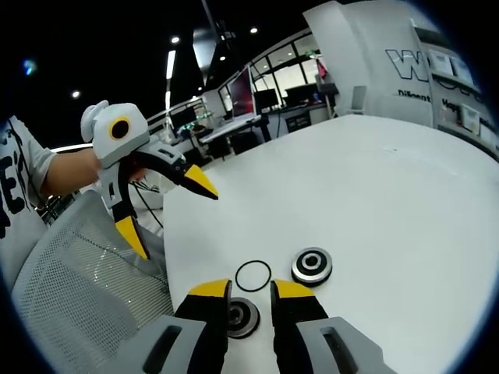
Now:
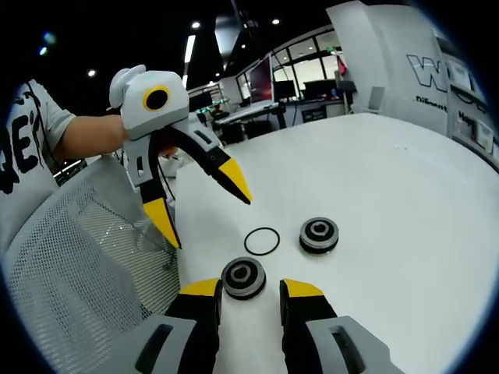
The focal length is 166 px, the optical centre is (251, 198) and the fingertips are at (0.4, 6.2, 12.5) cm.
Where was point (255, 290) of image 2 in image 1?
[250, 330]
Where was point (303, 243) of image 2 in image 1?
[296, 278]
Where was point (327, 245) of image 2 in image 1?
[320, 278]
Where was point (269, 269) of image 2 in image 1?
[263, 305]
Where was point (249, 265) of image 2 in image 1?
[242, 306]
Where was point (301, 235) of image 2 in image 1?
[293, 270]
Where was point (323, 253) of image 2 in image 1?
[317, 285]
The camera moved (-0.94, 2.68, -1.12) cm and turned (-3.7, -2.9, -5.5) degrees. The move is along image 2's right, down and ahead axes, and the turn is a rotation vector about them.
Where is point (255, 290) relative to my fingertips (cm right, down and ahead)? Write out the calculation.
Match in image 1: (250, 330)
Lens distortion: too large to triangulate
Depth by eye ≈ 12.6 cm
Right of the camera ≈ 0.3 cm
Down from the camera ≈ 7.9 cm
Offset = (right, down, depth) − fingertips = (0.3, 7.9, 12.6) − (0.4, 6.2, 12.5) = (-0.1, 1.7, 0.1) cm
Would the fingertips close on that exact spot? maybe
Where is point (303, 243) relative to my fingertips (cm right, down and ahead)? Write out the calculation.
Match in image 1: (296, 278)
Lens distortion: too large to triangulate
Depth by eye ≈ 15.9 cm
Right of the camera ≈ 5.4 cm
Down from the camera ≈ 4.6 cm
Offset = (right, down, depth) − fingertips = (5.4, 4.6, 15.9) − (0.4, 6.2, 12.5) = (5.0, -1.6, 3.4) cm
Would the fingertips close on that exact spot? no
